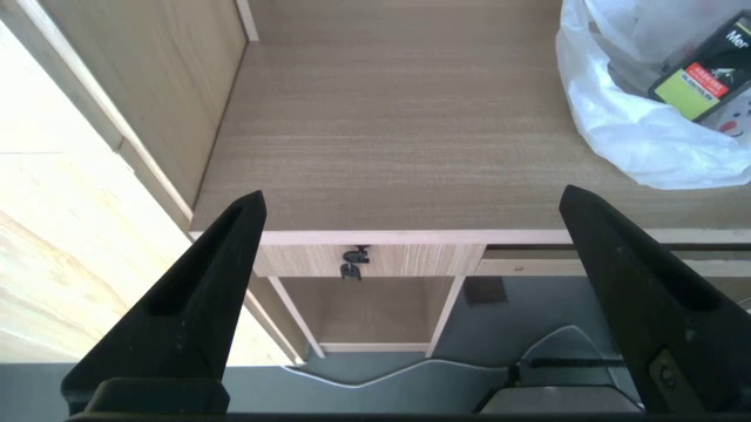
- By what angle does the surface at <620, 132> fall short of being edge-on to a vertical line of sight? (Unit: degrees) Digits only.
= 17
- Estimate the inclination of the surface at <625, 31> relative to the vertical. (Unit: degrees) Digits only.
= 73
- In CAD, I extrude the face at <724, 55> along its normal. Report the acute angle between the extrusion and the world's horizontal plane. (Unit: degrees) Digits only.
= 9
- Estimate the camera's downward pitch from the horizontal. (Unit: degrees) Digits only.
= 56
